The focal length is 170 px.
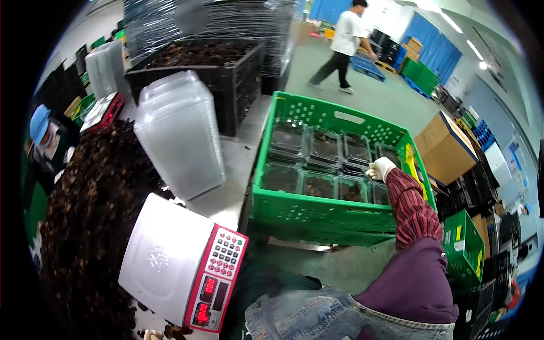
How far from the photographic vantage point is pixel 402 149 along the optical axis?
677mm

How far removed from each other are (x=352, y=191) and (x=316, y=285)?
360 millimetres

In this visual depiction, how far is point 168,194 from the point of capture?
19.30 inches

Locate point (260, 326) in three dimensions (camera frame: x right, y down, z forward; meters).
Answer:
(-0.045, 0.241, 0.204)

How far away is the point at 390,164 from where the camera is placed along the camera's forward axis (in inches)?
17.63

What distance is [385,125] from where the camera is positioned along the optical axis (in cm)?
65.2

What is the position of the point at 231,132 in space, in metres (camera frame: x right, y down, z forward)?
(-0.212, -0.175, 0.623)

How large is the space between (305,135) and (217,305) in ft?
1.999

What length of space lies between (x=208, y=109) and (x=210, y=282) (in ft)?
1.313

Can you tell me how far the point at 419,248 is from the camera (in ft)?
0.769

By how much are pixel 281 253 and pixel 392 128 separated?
1.096 m

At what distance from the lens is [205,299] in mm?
315

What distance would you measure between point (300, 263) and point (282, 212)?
930 mm

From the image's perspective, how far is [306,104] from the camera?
609 mm

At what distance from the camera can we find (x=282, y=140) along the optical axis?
594mm

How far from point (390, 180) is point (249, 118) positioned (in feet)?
2.023

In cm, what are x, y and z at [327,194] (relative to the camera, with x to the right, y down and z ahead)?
(14.0, 5.3, 59.0)

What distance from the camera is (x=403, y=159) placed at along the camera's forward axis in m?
0.666
